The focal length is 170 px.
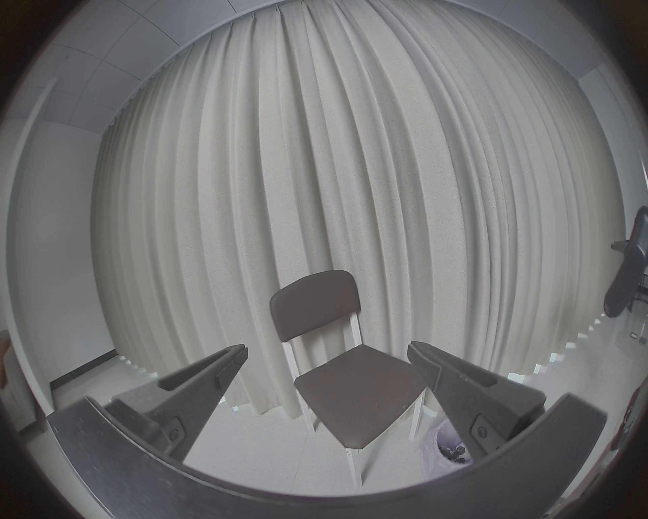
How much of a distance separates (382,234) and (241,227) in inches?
21.85

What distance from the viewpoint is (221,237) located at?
0.707 meters

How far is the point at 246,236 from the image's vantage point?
26.38 inches

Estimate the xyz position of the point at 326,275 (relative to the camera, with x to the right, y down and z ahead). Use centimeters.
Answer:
(1.5, 6.4, 70.3)

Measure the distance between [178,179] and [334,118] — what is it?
82.2 centimetres

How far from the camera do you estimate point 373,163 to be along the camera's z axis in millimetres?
592

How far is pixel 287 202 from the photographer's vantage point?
2.260 feet

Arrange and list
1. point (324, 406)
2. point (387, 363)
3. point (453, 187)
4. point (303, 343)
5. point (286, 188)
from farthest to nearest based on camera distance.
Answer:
1. point (303, 343)
2. point (286, 188)
3. point (387, 363)
4. point (453, 187)
5. point (324, 406)

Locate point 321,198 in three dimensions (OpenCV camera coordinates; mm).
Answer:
(-4, -272, 746)

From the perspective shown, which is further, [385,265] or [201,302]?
[201,302]

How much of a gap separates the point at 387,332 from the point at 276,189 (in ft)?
2.569

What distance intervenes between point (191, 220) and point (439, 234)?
1085 millimetres

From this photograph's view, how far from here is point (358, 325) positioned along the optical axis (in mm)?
800

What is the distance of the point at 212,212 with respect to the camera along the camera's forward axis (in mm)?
691

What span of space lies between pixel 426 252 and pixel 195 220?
3.326ft

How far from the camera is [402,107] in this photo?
0.556 meters

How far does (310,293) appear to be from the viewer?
2.150ft

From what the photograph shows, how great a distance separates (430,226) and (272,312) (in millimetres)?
669

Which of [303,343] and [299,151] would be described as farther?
[303,343]

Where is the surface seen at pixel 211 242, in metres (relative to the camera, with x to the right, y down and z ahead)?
(-0.500, -0.079, 0.705)

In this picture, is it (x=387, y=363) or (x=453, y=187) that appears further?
(x=387, y=363)

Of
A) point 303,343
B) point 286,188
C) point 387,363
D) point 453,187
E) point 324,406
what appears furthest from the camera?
point 303,343

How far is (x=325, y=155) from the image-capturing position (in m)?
0.673
